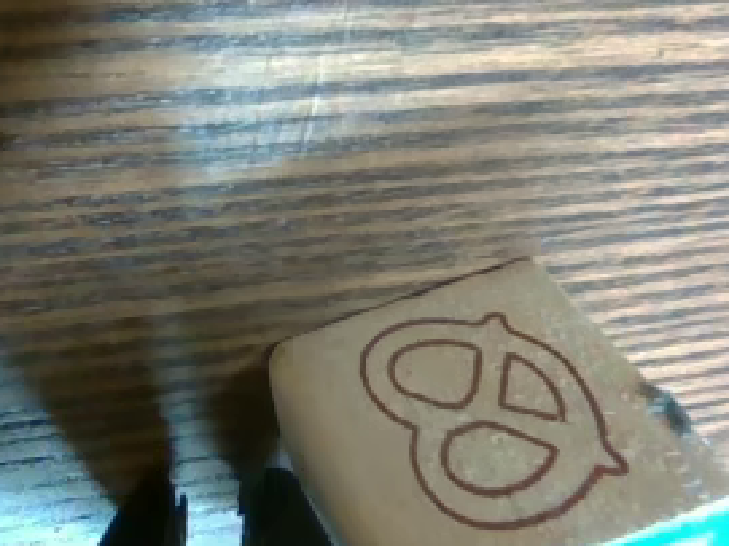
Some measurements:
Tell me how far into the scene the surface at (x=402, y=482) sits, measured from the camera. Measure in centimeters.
approx. 8.3 centimeters
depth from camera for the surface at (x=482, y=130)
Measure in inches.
approx. 3.2 inches
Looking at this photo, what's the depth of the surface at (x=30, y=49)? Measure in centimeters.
approx. 5.9 centimeters
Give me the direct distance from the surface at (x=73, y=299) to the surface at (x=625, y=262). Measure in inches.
approx. 2.3 inches
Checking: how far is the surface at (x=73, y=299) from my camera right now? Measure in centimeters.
approx. 7.5 centimeters
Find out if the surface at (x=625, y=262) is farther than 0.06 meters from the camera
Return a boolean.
true
